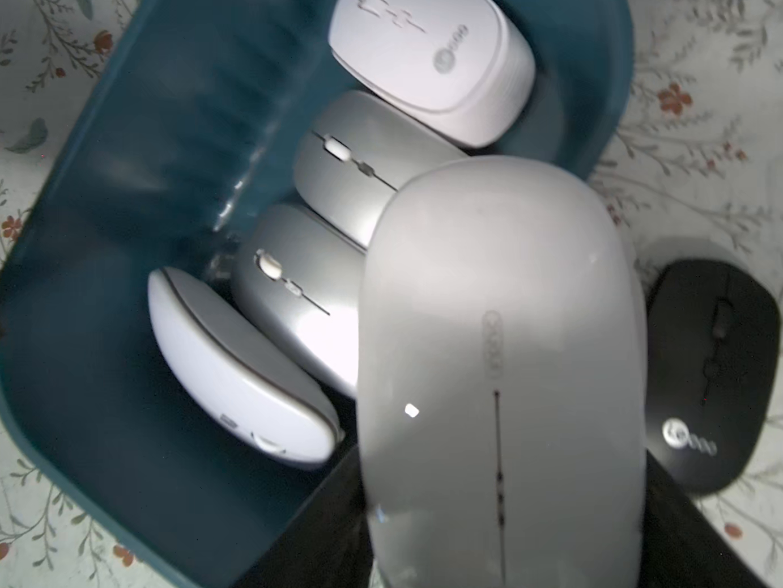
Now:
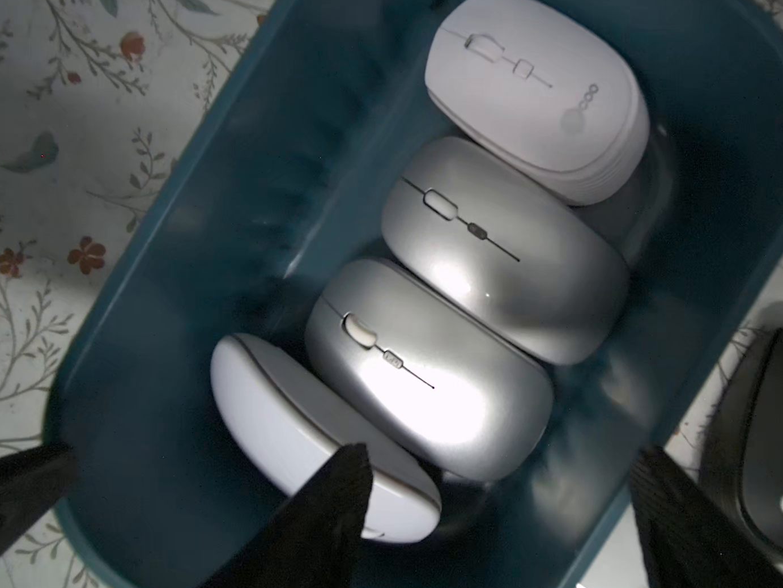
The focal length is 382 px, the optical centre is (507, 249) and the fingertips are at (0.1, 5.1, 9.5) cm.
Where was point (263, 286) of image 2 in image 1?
[201, 235]
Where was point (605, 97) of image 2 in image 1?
[475, 36]
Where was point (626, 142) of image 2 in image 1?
[498, 77]
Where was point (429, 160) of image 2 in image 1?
[331, 112]
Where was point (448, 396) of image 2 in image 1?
[342, 322]
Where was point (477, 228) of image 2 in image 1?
[366, 167]
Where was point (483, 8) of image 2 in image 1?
out of view
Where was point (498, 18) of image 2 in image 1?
out of view
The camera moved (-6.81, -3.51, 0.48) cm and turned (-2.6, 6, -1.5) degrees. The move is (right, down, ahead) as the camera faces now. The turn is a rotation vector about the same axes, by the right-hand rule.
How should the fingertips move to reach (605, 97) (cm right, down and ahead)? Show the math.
Match in image 1: (475, 36)
Lens distortion: small
With the camera's turn undone = (475, 36) rotated by (2.6, -6, 1.5) degrees = (439, 8)
Shift in x = 439 - 605 = -166 px
Pixels from centre = 439 - 507 = -68 px
Depth = (focal length * move right - pixels from centre * move ahead) / shift = (382 * (-6.81) - (-68) * 0.48) / (-166) = (-2601.42 - (-32.64)) / (-166) = -2568.78 / (-166) = 15.5 cm
Right of the camera ≈ 4.0 cm
Down from the camera ≈ -5.8 cm
Offset = (right, down, depth) - fingertips = (4.0, -5.8, 15.5) - (0.1, 5.1, 9.5) = (3.9, -10.9, 6.0) cm
Between the fingers? no
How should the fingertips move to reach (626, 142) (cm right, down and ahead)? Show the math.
Match in image 1: (498, 77)
Lens distortion: small
With the camera's turn undone = (498, 77) rotated by (2.6, -6, 1.5) degrees = (462, 54)
Shift in x = 462 - 626 = -164 px
Pixels from centre = 462 - 507 = -45 px
Depth = (focal length * move right - pixels from centre * move ahead) / shift = (382 * (-6.81) - (-45) * 0.48) / (-164) = (-2601.42 - (-21.6)) / (-164) = -2579.82 / (-164) = 15.7 cm
Right of the camera ≈ 4.9 cm
Down from the camera ≈ -4.1 cm
Offset = (right, down, depth) - fingertips = (4.9, -4.1, 15.7) - (0.1, 5.1, 9.5) = (4.8, -9.2, 6.2) cm
Between the fingers? no
